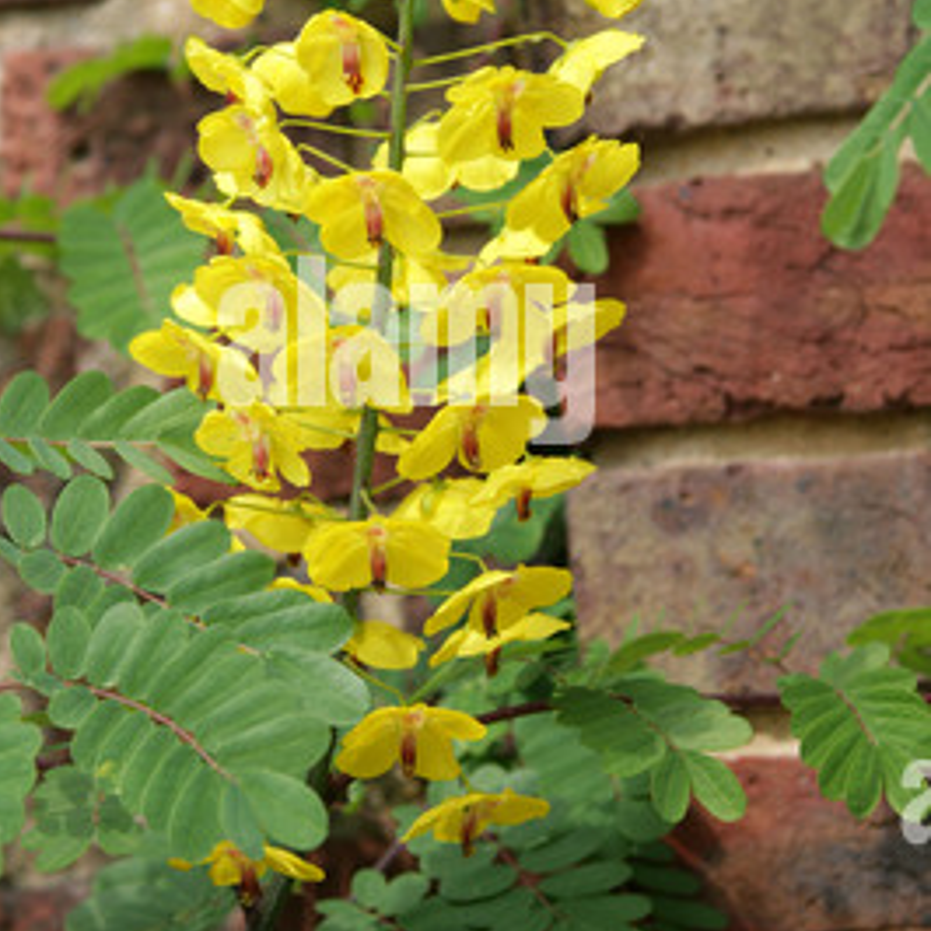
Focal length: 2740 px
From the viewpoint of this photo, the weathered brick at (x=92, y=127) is 91 cm away.
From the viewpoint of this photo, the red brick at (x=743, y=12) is 82 cm away.
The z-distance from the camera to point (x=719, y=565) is 82 cm.
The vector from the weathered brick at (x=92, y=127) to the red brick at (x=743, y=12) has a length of 23 cm.
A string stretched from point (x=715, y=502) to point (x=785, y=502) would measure 2 cm.
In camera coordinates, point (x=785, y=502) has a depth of 81 cm.
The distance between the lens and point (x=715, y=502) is 82 cm.
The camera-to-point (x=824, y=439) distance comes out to 82 cm.
